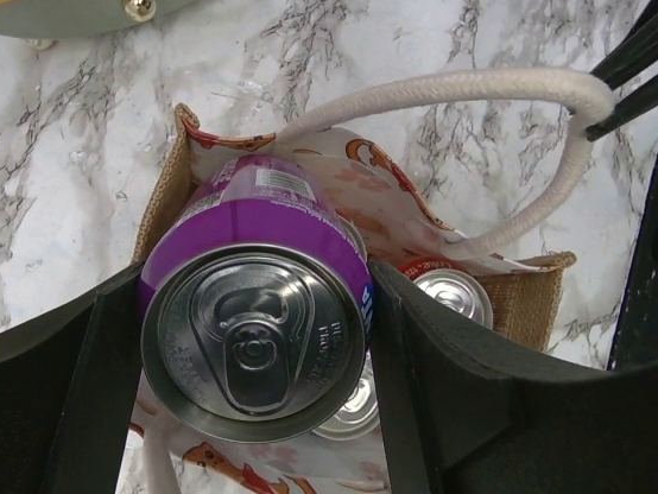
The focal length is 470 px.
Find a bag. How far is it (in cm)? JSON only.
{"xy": [398, 226], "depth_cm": 26.3}
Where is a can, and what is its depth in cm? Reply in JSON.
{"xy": [255, 291], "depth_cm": 10.9}
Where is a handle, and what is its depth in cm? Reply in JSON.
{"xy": [582, 93], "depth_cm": 13.7}
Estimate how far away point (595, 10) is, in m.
0.418
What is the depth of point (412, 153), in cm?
38.1
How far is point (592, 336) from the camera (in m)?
0.383
